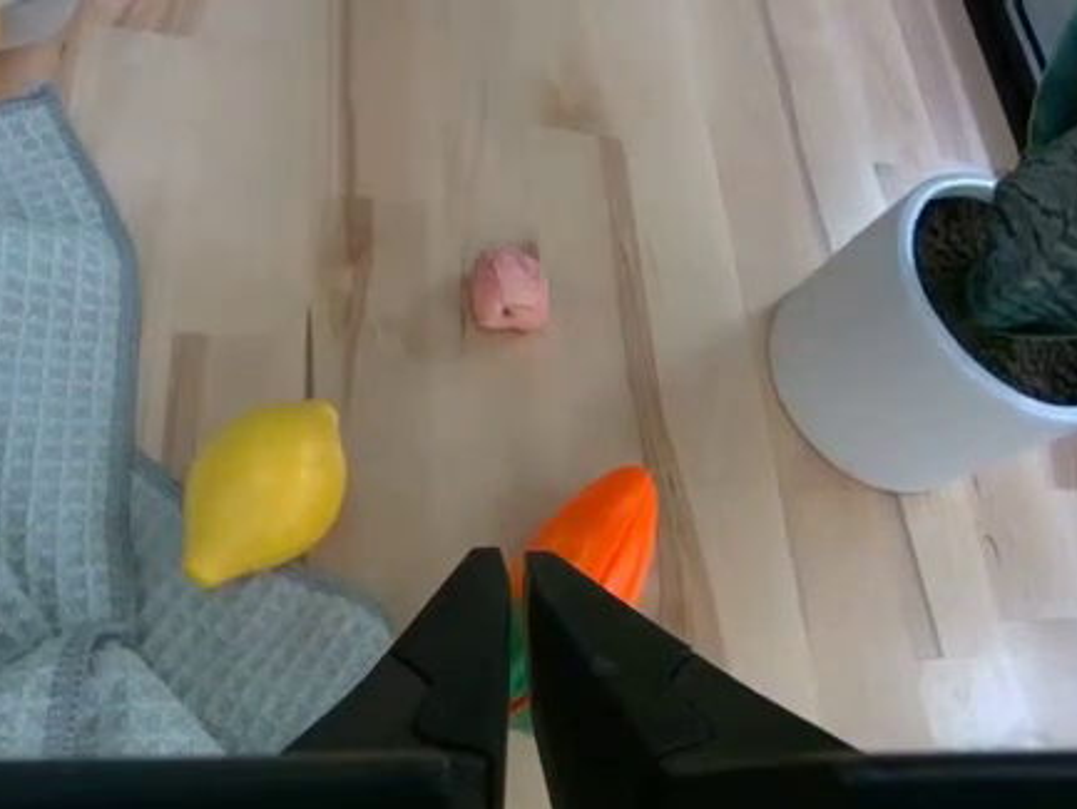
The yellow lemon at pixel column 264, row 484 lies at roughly 22.1 centimetres from the camera.
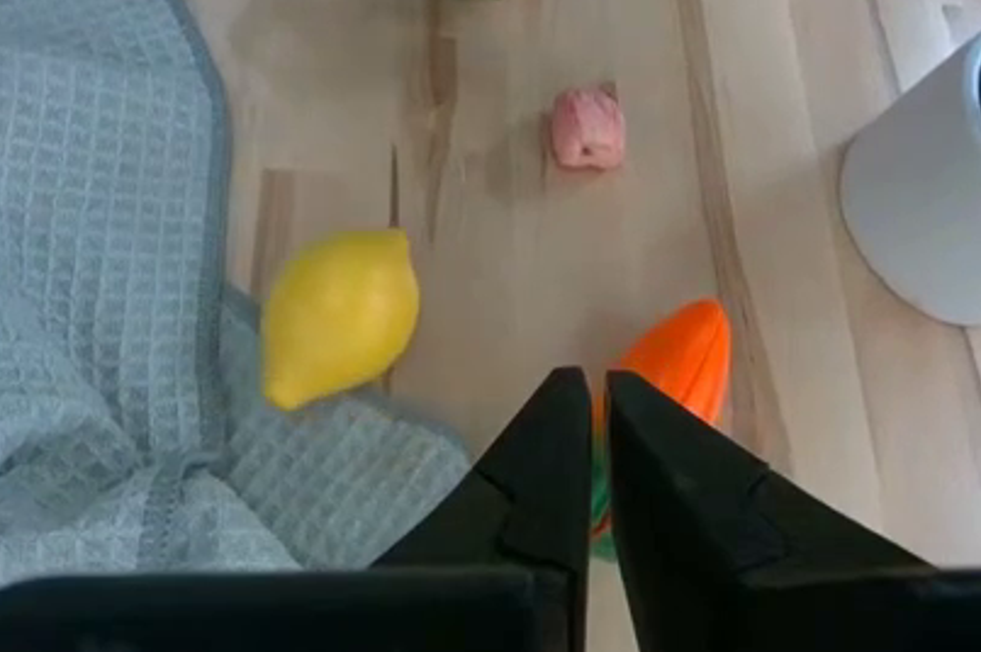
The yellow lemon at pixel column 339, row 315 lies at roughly 22.3 centimetres from the camera.
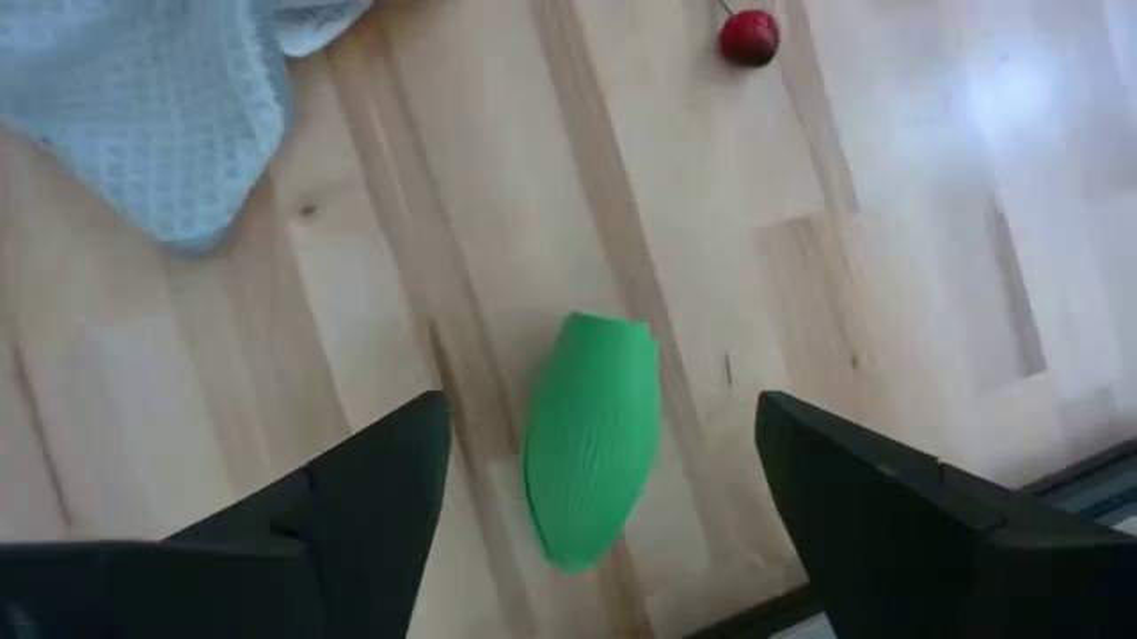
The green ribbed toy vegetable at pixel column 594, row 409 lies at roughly 18.4 centimetres from the camera.
